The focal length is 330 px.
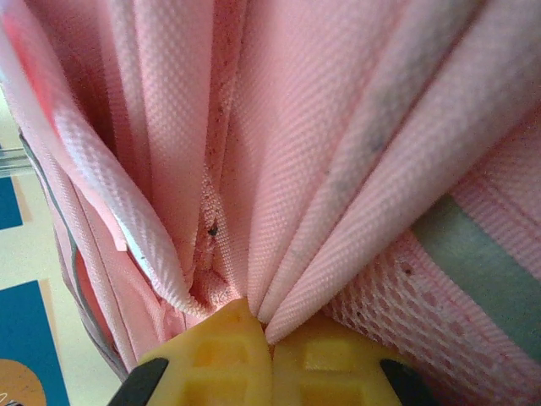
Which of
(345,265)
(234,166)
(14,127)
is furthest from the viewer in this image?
(14,127)

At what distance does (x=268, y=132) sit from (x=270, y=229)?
0.067 feet

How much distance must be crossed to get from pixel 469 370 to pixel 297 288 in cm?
3.4

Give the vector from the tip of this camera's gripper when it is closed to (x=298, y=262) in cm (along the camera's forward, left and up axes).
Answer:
(-2.7, -0.5, 2.2)

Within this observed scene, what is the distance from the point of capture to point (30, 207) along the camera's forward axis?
638 millimetres

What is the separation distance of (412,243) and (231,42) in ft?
0.175

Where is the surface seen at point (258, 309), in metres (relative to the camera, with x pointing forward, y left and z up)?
(0.081, 0.003, -0.026)

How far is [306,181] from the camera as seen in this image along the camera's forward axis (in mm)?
62

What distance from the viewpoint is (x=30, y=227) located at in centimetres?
63.1

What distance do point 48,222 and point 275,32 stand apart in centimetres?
73.1

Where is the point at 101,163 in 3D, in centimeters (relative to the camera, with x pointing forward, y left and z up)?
(6.6, 3.3, 0.8)

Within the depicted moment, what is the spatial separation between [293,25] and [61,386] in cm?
75.2

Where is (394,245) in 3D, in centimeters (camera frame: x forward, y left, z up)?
(6.3, -2.4, -0.8)

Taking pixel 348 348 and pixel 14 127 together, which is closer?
pixel 348 348

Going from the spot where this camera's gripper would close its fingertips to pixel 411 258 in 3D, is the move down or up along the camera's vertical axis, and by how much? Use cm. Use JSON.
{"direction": "up", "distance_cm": 2.3}

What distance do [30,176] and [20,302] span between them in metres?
0.240

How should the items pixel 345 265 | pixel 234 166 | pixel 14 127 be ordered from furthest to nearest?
pixel 14 127
pixel 234 166
pixel 345 265

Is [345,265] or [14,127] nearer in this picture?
[345,265]

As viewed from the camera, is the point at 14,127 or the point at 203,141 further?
the point at 14,127

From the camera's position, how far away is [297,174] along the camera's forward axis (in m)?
0.063

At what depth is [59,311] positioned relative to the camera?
62.0cm

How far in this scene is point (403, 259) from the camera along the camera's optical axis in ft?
0.204

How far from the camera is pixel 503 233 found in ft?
0.173

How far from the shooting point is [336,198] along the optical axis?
0.190 feet

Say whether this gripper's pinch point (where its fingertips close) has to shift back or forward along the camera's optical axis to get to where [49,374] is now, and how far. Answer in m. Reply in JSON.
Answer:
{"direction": "forward", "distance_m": 0.497}

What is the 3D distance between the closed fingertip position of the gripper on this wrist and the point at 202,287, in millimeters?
23

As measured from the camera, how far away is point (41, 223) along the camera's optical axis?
641 mm
